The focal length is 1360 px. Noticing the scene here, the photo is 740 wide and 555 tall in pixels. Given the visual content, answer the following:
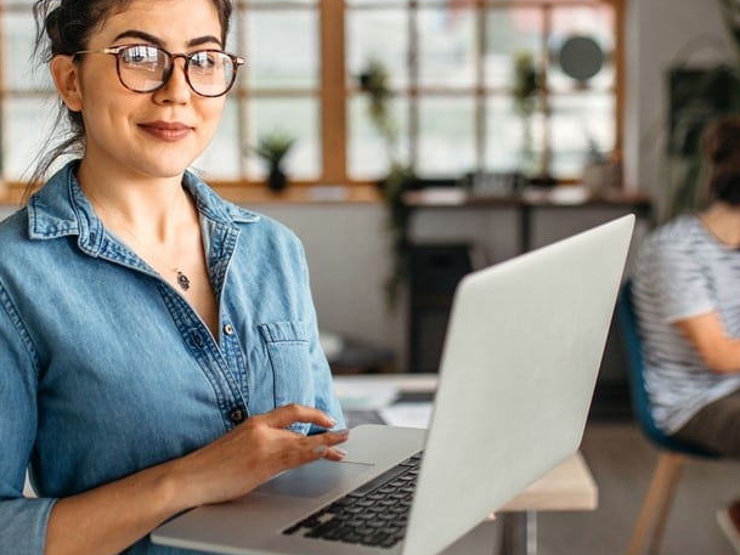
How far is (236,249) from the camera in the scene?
4.29 feet

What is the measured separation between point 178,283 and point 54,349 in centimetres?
16

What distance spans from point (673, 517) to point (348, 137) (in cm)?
232

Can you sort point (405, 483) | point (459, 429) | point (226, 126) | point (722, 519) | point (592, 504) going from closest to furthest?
point (459, 429), point (405, 483), point (592, 504), point (722, 519), point (226, 126)

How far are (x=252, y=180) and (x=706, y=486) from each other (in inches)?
83.2

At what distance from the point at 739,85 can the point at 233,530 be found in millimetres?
4336

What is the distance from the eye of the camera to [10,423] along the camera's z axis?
1122 millimetres

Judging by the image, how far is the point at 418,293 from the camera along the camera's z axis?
533 centimetres

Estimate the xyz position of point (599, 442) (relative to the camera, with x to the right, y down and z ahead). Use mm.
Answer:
(849, 610, 5007)

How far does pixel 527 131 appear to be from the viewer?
19.1 ft

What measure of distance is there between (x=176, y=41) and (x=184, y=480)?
1.26ft

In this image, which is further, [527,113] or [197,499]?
[527,113]

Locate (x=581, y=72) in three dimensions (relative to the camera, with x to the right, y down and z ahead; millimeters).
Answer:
(907, -881, 5789)

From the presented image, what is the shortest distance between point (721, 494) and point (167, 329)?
3.53 meters

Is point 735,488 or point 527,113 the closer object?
point 735,488

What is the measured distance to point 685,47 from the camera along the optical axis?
5577mm

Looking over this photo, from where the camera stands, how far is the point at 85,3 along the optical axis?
3.98 ft

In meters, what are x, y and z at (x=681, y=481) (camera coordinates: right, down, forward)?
(1.04, 0.68, 4.53)

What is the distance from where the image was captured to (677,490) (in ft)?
14.6

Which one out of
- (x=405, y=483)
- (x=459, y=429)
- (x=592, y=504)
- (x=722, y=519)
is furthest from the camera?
(x=722, y=519)

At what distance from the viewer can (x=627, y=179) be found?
5832mm

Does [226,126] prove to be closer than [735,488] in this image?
No

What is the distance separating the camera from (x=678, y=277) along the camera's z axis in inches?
130
